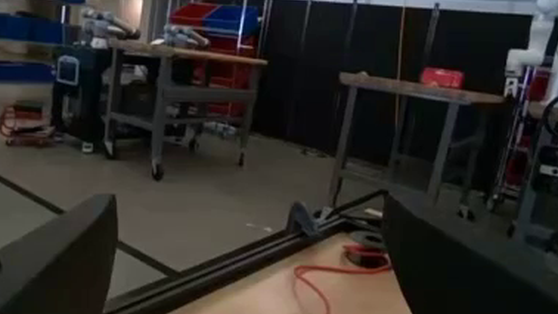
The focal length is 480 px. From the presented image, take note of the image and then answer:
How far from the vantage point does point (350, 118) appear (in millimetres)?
2892

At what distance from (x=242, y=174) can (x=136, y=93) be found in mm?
1124

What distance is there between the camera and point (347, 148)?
9.782 ft

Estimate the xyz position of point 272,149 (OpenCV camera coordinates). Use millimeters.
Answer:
(-84, -80, 4989)

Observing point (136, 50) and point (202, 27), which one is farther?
point (202, 27)

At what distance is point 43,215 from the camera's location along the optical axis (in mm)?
2473

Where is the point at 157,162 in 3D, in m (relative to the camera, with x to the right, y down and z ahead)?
(-0.924, 0.044, 3.538)

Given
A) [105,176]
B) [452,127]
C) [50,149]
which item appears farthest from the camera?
[50,149]

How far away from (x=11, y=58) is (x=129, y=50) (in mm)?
2315

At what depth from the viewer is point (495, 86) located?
3.825 metres

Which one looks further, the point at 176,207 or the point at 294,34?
the point at 294,34

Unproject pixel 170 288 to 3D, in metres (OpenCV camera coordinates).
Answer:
(-0.117, 0.140, 0.508)

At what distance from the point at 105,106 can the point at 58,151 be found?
53.3 cm

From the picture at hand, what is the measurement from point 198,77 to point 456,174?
7.579 feet

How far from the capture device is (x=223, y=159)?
4.312 metres

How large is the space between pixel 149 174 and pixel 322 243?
2.978m

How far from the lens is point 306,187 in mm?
3864

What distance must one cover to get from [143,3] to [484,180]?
3852 mm

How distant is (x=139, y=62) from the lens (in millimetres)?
3962

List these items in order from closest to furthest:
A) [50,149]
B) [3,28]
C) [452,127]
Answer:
[452,127] < [50,149] < [3,28]

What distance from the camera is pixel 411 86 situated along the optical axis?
8.797 feet

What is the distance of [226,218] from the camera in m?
2.937

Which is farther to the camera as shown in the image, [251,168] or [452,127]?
[251,168]
